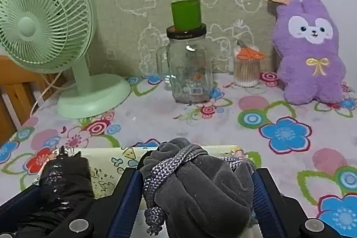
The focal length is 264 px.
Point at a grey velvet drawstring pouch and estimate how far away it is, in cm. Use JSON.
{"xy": [207, 208], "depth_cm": 9.9}
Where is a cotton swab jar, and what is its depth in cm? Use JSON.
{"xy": [247, 71], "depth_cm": 51.7}
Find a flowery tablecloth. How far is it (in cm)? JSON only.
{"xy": [327, 140], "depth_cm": 36.9}
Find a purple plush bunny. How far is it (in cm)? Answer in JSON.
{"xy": [311, 54], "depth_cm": 43.5}
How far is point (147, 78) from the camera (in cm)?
61.3
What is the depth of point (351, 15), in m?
0.50
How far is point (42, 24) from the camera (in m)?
0.35
